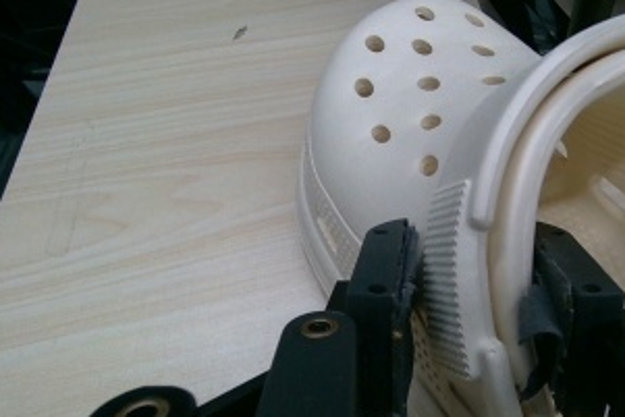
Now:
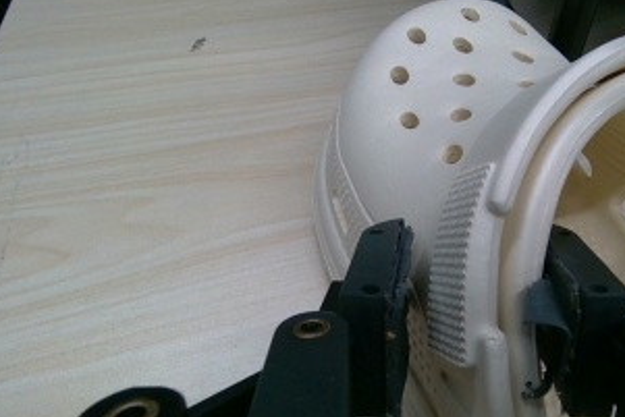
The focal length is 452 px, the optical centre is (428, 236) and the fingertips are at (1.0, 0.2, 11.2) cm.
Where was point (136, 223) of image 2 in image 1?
[184, 198]
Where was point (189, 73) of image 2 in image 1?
[232, 61]
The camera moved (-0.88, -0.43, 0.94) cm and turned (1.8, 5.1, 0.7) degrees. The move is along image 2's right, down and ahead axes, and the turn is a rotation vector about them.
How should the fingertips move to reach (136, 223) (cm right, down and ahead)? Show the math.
In image 1: (184, 198)
Lens distortion: small
Without the rotation = (184, 198) rotated by (-1.8, -5.1, -0.7) degrees = (129, 214)
Disparity in y = 214 - 223 = -9 px, too small to triangulate
Depth by eye ≈ 18.6 cm
Right of the camera = (x - centre x) × depth / focal length = (136 - 428) × 18.6 / 452 = -12.0 cm
Down from the camera = (y - centre y) × depth / focal length = (223 - 236) × 18.6 / 452 = -0.5 cm
Offset = (right, down, depth) - fingertips = (-12.0, -0.5, 18.6) - (1.0, 0.2, 11.2) = (-13.0, -0.7, 7.4) cm
If I closed now, would that point be between the fingertips? no
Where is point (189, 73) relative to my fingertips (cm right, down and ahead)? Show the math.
In image 1: (232, 61)
Lens distortion: small
Without the rotation = (232, 61) rotated by (-1.8, -5.1, -0.7) degrees = (183, 73)
Disparity in x = 183 - 189 = -6 px, too small to triangulate
Depth by eye ≈ 25.0 cm
Right of the camera = (x - centre x) × depth / focal length = (189 - 428) × 25.0 / 452 = -13.2 cm
Down from the camera = (y - centre y) × depth / focal length = (73 - 236) × 25.0 / 452 = -9.0 cm
Offset = (right, down, depth) - fingertips = (-13.2, -9.0, 25.0) - (1.0, 0.2, 11.2) = (-14.2, -9.2, 13.8) cm
If I closed now, would that point be between the fingertips? no
